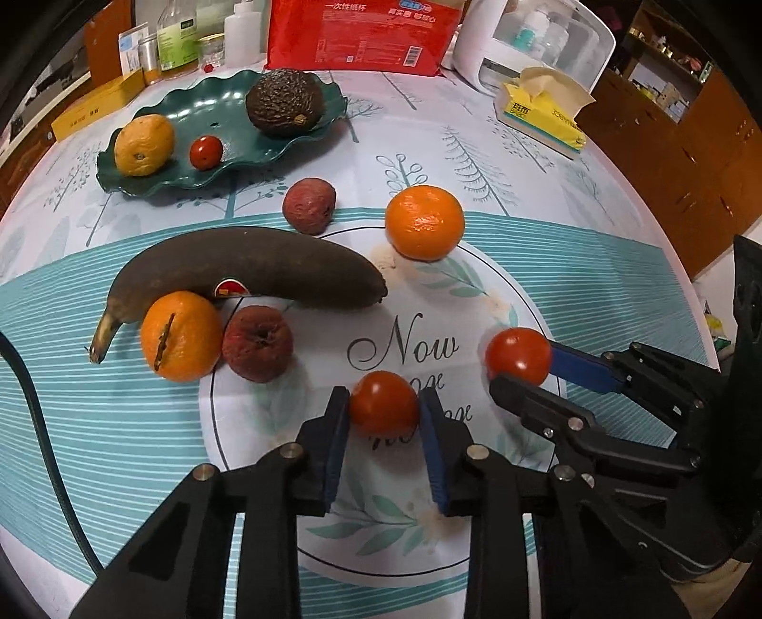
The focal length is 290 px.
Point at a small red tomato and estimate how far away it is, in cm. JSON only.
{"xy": [383, 399], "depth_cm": 10.6}
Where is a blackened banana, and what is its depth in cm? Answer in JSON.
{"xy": [247, 267], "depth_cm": 11.6}
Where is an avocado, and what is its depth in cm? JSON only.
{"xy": [283, 103], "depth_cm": 15.6}
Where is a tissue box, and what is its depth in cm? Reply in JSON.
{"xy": [542, 114], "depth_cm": 27.6}
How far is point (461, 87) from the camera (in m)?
0.359
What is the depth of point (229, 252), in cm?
11.4
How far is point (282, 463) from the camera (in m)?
0.071
